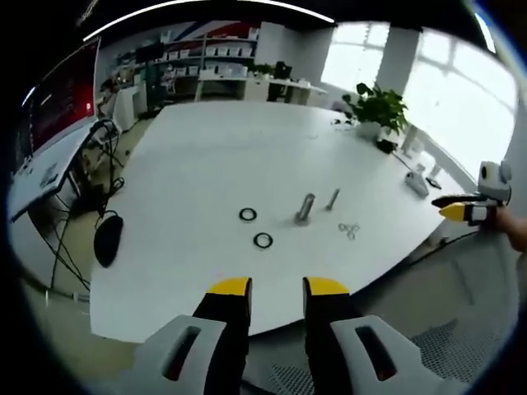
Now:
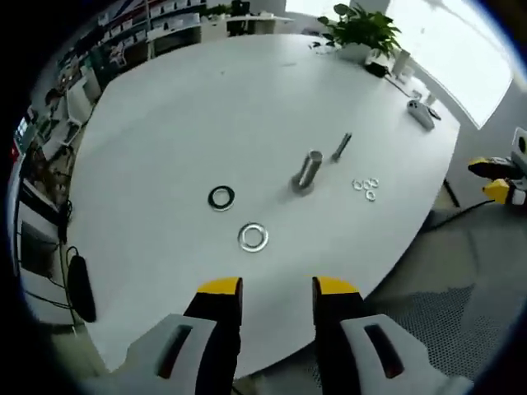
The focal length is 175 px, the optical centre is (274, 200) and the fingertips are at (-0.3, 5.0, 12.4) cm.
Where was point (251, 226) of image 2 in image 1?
[263, 235]
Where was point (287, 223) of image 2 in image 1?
[287, 239]
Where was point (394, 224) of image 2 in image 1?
[369, 258]
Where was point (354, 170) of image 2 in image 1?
[343, 217]
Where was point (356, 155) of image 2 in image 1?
[348, 208]
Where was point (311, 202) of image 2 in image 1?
[306, 231]
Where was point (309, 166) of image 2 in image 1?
[306, 204]
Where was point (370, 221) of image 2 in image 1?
[348, 252]
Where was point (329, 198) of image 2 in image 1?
[320, 232]
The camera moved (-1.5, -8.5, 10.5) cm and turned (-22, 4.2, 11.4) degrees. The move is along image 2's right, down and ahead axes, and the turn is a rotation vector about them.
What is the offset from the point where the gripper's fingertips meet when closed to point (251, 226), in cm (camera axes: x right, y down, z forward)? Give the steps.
In image 1: (263, 235)
Lens distortion: small
Without the rotation = (263, 235) rotated by (22, -4.2, -11.4) degrees = (250, 170)
Disparity in y = 170 − 226 = -56 px
Pixels from centre = 170 − 200 = -30 px
Depth = (focal length × move down − pixels from centre × move ahead) / disparity = (175 × (-8.5) − (-30) × 10.5) / (-56) = (-1487.5 − (-315)) / (-56) = -1172.5 / (-56) = 20.9 cm
Right of the camera = (x − centre x) × depth / focal length = (251 − 274) × 20.9 / 175 = -2.7 cm
Down from the camera = (y − centre y) × depth / focal length = (226 − 200) × 20.9 / 175 = 3.1 cm
From the fingertips = (right, down, depth) − fingertips = (-2.7, 3.1, 20.9) − (-0.3, 5.0, 12.4) = (-2.4, -1.9, 8.5) cm
Between the fingers? no
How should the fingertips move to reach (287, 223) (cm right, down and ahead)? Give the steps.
In image 1: (287, 239)
Lens distortion: small
Without the rotation = (287, 239) rotated by (22, -4.2, -11.4) degrees = (275, 169)
Disparity in y = 169 − 223 = -54 px
Pixels from centre = 169 − 200 = -31 px
Depth = (focal length × move down − pixels from centre × move ahead) / disparity = (175 × (-8.5) − (-31) × 10.5) / (-54) = (-1487.5 − (-325.5)) / (-54) = -1162 / (-54) = 21.5 cm
Right of the camera = (x − centre x) × depth / focal length = (287 − 274) × 21.5 / 175 = 1.6 cm
Down from the camera = (y − centre y) × depth / focal length = (223 − 200) × 21.5 / 175 = 2.8 cm
From the fingertips = (right, down, depth) − fingertips = (1.6, 2.8, 21.5) − (-0.3, 5.0, 12.4) = (1.9, -2.2, 9.1) cm
Between the fingers? no
